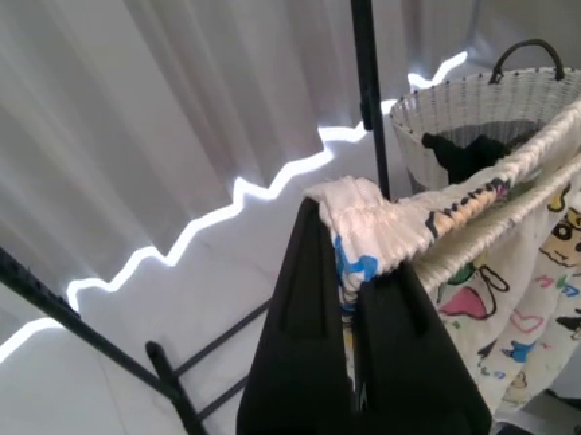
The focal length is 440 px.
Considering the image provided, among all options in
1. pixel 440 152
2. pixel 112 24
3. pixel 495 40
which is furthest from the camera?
pixel 495 40

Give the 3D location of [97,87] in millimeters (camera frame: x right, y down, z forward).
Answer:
(-457, -308, 1042)

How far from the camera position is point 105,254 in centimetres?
129.0

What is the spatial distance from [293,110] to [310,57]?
0.553 feet

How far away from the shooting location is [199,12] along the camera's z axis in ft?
3.482

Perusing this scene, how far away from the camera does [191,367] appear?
1161 mm

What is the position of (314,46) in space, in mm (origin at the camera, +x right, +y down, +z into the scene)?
(71, -512, 1301)

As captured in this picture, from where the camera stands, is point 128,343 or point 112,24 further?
point 128,343

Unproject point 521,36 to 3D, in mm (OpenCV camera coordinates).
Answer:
(827, -649, 1541)

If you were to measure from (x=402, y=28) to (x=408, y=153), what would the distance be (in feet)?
2.306

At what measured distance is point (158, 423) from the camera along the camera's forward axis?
1.090 metres

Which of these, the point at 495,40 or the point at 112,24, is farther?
the point at 495,40

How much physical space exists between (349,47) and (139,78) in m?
0.655

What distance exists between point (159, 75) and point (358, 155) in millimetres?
722

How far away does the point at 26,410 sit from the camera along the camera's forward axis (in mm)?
1169

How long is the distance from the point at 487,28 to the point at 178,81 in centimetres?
120.1

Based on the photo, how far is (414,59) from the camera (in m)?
1.613

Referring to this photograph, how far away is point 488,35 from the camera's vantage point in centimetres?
163.8

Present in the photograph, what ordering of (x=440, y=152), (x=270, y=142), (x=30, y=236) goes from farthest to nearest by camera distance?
(x=270, y=142) → (x=30, y=236) → (x=440, y=152)

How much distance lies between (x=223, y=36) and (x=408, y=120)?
517mm

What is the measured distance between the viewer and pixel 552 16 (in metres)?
1.424

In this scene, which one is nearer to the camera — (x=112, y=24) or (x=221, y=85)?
(x=112, y=24)

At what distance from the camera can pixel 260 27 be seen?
117.0 cm
